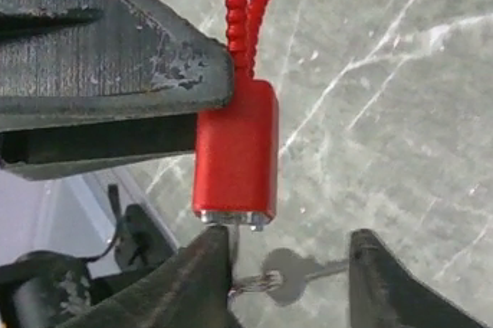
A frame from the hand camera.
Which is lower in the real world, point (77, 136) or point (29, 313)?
Point (29, 313)
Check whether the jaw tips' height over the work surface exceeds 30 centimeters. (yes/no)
No
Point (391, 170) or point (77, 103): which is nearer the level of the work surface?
Point (391, 170)
